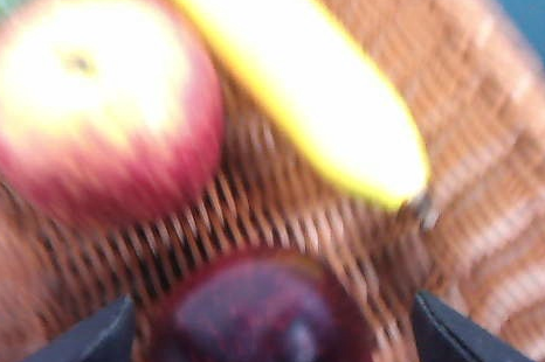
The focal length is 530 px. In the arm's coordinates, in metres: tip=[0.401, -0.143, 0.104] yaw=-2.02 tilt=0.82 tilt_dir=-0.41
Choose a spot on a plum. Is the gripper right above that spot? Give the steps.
Plum: pixel (264, 355)
Spot straight below the gripper: (280, 314)
Offset right in the image ≈ -0.005 m
Offset up in the image ≈ -0.009 m
Image right, in the arm's axes = (cos(yaw), sin(yaw)) = (cos(-2.02), sin(-2.02)) = (-0.434, -0.901)
Image up, in the arm's axes = (-sin(yaw), cos(yaw)) = (0.901, -0.434)
Move = offset right · image right + offset up · image up = -0.005 · (-0.434, -0.901) + (-0.009) · (0.901, -0.434) = (-0.006, 0.008) m
New position = tip + move = (0.401, -0.143) + (-0.006, 0.008) = (0.395, -0.135) m
Length of the move = √((-0.006)² + 0.008²) = 0.010 m
Lined up (within 0.02 m)? 0.010 < 0.02, so yes
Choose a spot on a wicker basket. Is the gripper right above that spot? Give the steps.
Wicker basket: pixel (499, 250)
Spot straight below the gripper: (280, 314)
Offset right in the image ≈ 0.068 m
Offset up in the image ≈ 0.027 m
Image right, in the arm's axes = (cos(yaw), sin(yaw)) = (cos(-2.02), sin(-2.02)) = (-0.434, -0.901)
Image up, in the arm's axes = (-sin(yaw), cos(yaw)) = (0.901, -0.434)
Move = offset right · image right + offset up · image up = 0.068 · (-0.434, -0.901) + 0.027 · (0.901, -0.434) = (-0.005, -0.073) m
New position = tip + move = (0.401, -0.143) + (-0.005, -0.073) = (0.396, -0.216) m
Length of the move = √((-0.005)² + (-0.073)²) = 0.073 m
Lined up (within 0.02 m)? 0.073 ≥ 0.02, so no
